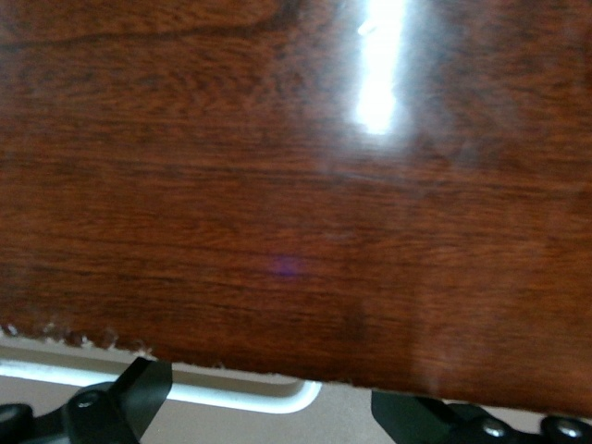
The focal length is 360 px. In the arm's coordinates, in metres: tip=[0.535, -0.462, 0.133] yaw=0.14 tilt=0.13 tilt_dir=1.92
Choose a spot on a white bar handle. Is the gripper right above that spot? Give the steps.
White bar handle: at (230, 397)
Spot straight below the gripper: (276, 361)
Offset right in the image ~ -0.018 m
Offset up in the image ~ -0.011 m
Image right, in the arm's axes = (cos(yaw), sin(yaw)) = (cos(0.14), sin(0.14)) = (0.990, 0.140)
Image up, in the arm's axes = (-sin(yaw), cos(yaw)) = (-0.140, 0.990)
Move = offset right * image right + offset up * image up = -0.018 * (0.990, 0.140) + (-0.011) * (-0.140, 0.990) = (-0.016, -0.013) m
Target = tip + move = (0.535, -0.462) + (-0.016, -0.013) = (0.519, -0.475) m
Distance to move = sqrt((-0.016)**2 + (-0.013)**2) = 0.021 m
Lined up (within 0.02 m)? 0.021 >= 0.02, so no
